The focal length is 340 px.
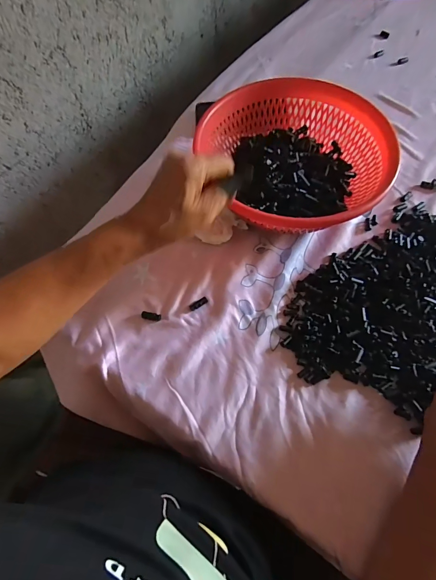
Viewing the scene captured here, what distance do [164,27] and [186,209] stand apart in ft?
2.109

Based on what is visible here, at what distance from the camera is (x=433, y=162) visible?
1.726 ft

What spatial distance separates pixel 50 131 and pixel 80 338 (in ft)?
1.503

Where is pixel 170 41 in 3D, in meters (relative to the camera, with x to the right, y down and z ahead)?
(-0.106, -0.561, 0.754)

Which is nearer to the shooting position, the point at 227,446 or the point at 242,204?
the point at 227,446

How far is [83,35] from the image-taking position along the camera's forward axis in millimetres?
600

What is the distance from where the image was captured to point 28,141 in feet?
2.067

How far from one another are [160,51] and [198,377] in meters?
0.736

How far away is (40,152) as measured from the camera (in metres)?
0.658

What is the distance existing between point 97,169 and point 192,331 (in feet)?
1.827

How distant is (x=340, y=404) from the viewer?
38.2 centimetres

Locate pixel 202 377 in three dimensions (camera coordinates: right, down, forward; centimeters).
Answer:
(-1.9, 10.5, 40.2)

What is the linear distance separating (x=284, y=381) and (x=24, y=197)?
0.628 m

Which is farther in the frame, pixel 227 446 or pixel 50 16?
pixel 50 16

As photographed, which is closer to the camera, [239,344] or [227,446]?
[227,446]

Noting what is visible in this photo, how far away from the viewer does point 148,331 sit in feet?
1.413

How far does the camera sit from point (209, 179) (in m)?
0.326

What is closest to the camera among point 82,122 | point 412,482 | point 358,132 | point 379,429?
point 412,482

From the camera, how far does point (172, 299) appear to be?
0.447 m

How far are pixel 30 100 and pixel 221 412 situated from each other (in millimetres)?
618

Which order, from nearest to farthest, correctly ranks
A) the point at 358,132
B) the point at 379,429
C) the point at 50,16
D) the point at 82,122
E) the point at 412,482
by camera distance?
the point at 412,482
the point at 379,429
the point at 358,132
the point at 50,16
the point at 82,122

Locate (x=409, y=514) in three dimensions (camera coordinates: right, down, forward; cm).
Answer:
(18.0, 21.0, 31.4)

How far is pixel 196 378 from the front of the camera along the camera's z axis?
40.2 cm
